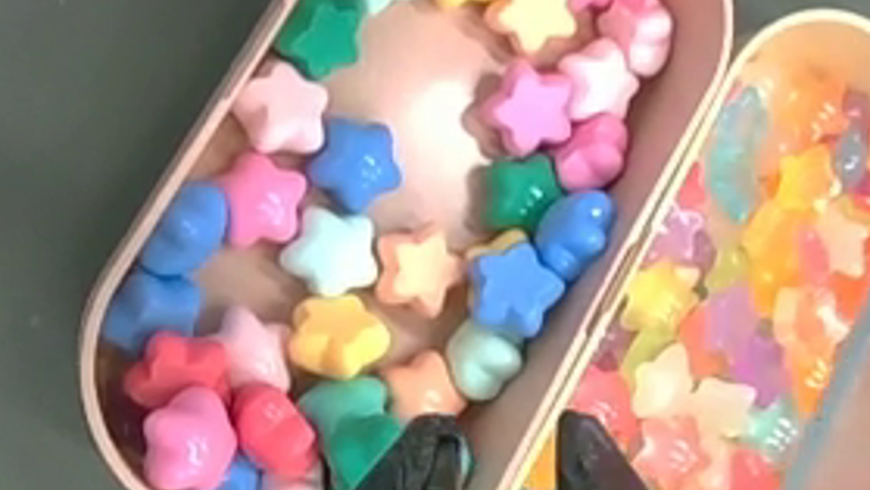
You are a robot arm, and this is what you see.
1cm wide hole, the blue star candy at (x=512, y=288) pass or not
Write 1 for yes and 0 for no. 0
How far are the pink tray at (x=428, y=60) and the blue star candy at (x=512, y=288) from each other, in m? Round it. My estimate is 0.07m.
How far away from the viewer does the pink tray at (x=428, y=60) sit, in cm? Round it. The camera is 32cm from the pink tray at (x=428, y=60).
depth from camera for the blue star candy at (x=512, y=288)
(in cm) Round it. Looks like 30cm.
